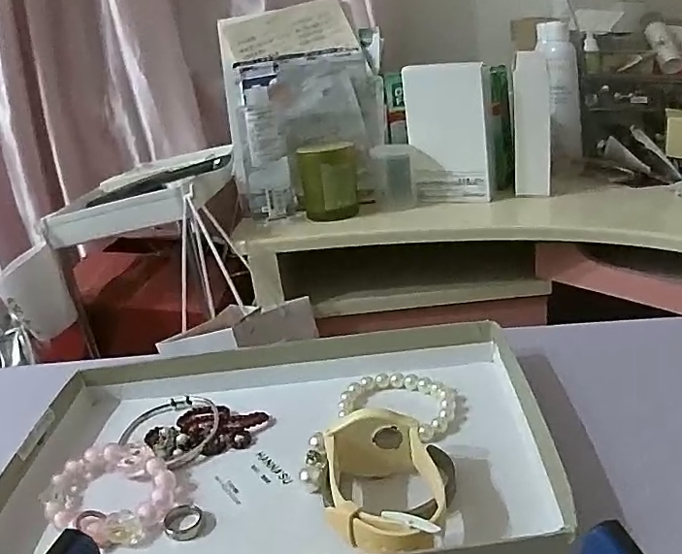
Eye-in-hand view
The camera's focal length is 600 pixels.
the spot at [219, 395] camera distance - 16 inches
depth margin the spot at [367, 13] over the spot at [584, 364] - 23 inches
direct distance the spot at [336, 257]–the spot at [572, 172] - 16 inches
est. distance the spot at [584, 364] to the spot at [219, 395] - 10 inches
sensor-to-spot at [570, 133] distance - 36 inches
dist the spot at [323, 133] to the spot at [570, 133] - 16 inches
